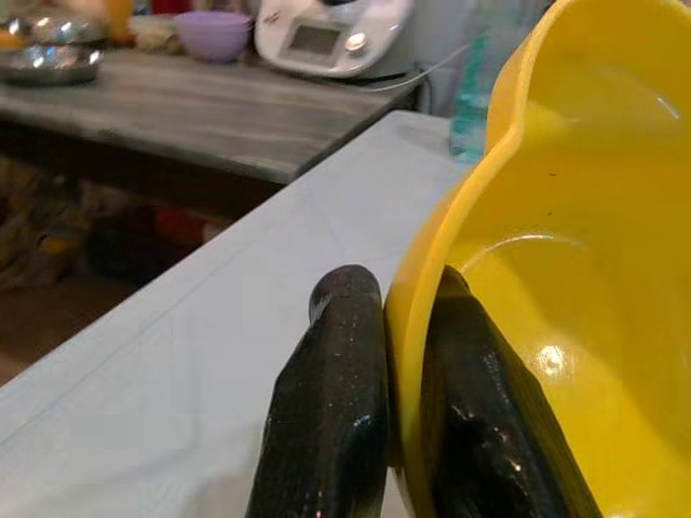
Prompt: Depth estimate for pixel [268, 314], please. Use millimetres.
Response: 240

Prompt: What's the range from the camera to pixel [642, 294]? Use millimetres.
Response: 135

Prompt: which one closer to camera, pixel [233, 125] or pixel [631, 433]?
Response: pixel [631, 433]

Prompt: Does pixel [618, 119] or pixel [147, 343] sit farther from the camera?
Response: pixel [147, 343]

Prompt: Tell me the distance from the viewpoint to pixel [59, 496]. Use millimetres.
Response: 146

